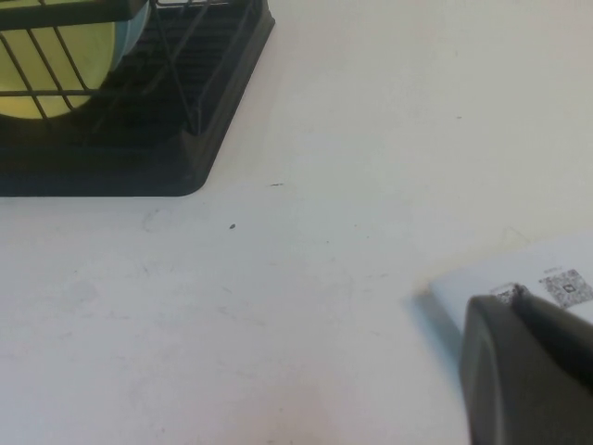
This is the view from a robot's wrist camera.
Prompt: How much distance separates the camera from pixel 292,235 in cm? A rough figure will do. Digits only.
Response: 33

Prompt: Say whether pixel 16,16 is located less than 60 centimetres from the camera that shot this. Answer yes or no.
Response: yes

Prompt: Find the depth of pixel 509,29. I need it in cm. A rough figure will do. Digits only.
Response: 49

